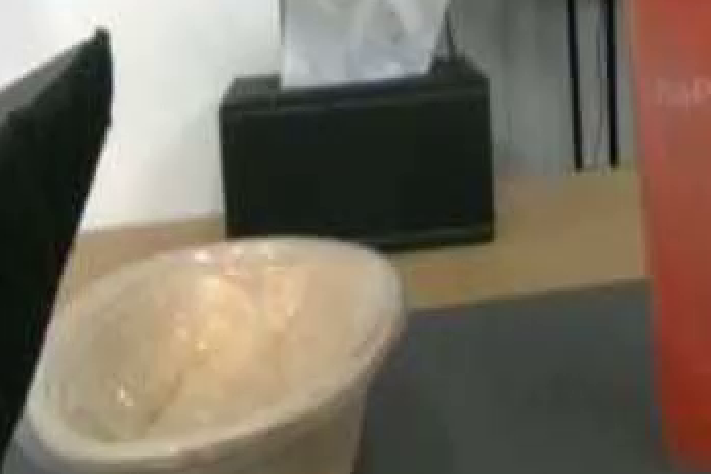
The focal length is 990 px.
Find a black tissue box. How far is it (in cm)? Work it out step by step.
Pixel: (365, 163)
Edge pixels: (225, 168), (490, 150)
Size in pixels = √((490 - 225)² + (168 - 150)²) = 266 px
Actual size ≈ 19.1 cm
Depth = focal length × actual size / size in pixels = 990 × 19.1 / 266 = 71.1 cm
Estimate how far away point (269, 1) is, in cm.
86.2
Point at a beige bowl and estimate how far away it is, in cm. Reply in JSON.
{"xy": [201, 384], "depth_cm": 47.0}
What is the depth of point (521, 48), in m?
2.887
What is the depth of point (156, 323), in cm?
47.4
